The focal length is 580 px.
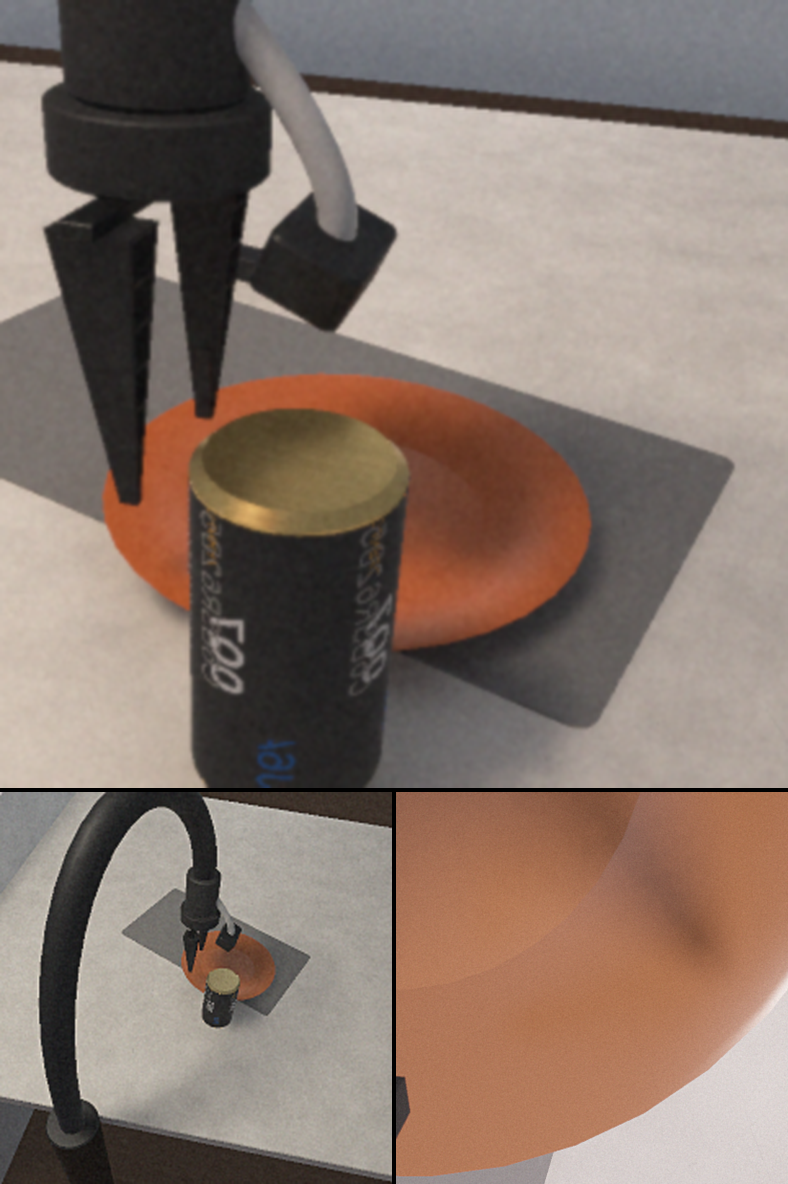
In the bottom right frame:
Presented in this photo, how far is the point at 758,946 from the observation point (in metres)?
0.125

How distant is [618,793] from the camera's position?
12.3 cm

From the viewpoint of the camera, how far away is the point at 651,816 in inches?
4.87

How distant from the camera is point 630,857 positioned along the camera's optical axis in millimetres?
127

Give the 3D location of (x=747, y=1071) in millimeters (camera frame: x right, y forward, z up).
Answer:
(42, 156, -22)

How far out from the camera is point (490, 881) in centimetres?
13.1

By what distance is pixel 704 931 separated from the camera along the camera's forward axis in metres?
0.127

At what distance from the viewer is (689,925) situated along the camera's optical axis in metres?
0.127

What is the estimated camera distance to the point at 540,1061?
140 millimetres

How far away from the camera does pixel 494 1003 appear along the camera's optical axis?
13.9 cm

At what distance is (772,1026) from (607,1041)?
45 millimetres

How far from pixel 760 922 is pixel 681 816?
0.092ft

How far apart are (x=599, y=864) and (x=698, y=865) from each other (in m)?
0.022

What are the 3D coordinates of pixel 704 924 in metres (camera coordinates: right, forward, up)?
(0.024, 0.126, 0.014)

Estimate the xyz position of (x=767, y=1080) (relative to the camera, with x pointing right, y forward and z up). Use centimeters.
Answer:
(4.7, 15.7, -2.5)
